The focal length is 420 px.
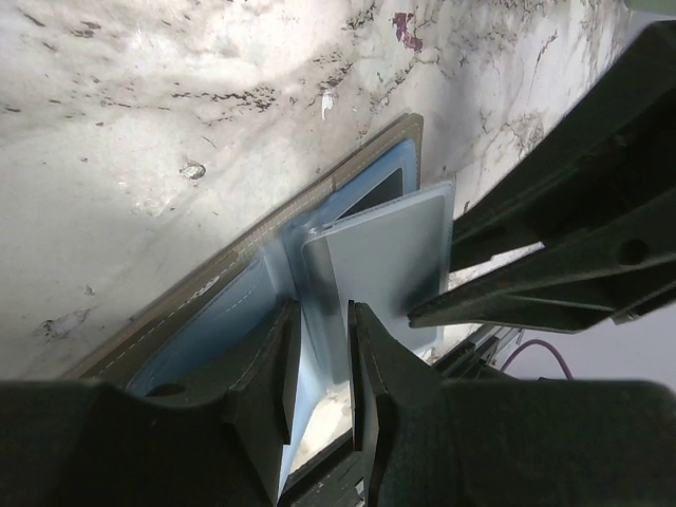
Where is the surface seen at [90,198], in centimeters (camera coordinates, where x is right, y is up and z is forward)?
(-5.2, 1.3, 8.6)

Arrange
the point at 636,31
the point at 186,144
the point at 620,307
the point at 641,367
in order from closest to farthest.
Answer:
1. the point at 186,144
2. the point at 620,307
3. the point at 636,31
4. the point at 641,367

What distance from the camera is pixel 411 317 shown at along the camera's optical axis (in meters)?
0.168

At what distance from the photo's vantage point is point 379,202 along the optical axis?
0.556 feet

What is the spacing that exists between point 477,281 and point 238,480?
4.47 inches

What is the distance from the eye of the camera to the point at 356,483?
30.6 cm

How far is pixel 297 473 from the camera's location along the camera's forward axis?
221 millimetres

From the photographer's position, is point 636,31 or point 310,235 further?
point 636,31

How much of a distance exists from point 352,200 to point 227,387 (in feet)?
0.319

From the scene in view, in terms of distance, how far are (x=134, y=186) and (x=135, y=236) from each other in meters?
0.012

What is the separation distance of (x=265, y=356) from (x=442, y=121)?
158 mm

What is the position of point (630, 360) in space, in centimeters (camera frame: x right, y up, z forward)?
(45.4, -16.1, 64.5)

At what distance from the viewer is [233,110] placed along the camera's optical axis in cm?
10.6

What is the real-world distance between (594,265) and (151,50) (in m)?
0.138

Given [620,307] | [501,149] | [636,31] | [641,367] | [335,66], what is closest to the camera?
[335,66]

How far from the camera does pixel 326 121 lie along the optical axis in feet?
0.448

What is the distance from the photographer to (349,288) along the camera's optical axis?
0.155 meters

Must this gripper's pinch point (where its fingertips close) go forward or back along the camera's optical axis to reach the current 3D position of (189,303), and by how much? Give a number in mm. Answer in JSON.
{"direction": "back", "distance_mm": 33}

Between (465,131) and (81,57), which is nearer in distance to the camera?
(81,57)

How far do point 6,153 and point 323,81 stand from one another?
0.282ft

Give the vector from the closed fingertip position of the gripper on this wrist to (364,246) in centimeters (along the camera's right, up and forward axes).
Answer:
(1.5, 2.3, -0.2)

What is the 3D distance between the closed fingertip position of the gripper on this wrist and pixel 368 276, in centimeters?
2.2

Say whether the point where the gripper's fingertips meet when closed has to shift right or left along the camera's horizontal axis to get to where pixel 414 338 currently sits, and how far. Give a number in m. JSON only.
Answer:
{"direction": "right", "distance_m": 0.040}

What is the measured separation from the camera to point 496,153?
292mm

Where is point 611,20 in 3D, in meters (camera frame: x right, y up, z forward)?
(0.295, 0.260, 0.448)

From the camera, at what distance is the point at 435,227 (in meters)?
0.154

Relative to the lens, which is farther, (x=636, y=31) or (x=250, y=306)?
(x=636, y=31)
